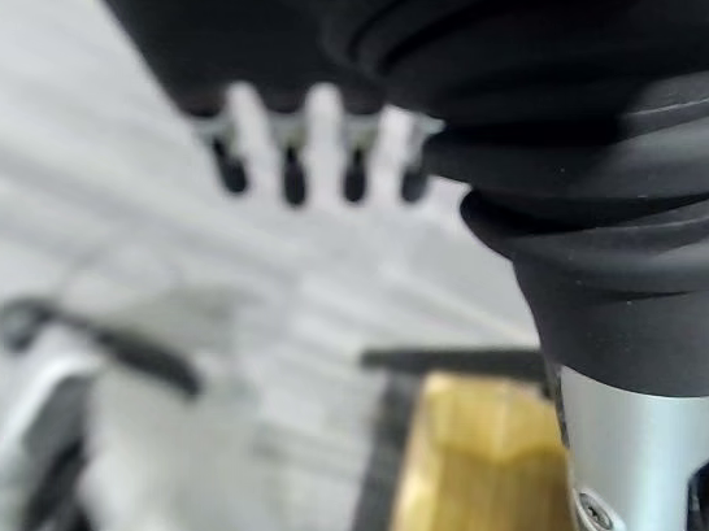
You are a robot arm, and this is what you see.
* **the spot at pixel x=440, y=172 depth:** 8.9 centimetres.
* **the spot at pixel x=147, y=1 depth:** 7.8 centimetres.
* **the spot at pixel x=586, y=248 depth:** 8.1 centimetres.
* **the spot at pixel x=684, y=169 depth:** 6.5 centimetres.
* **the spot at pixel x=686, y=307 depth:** 8.6 centimetres.
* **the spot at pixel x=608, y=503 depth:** 12.8 centimetres.
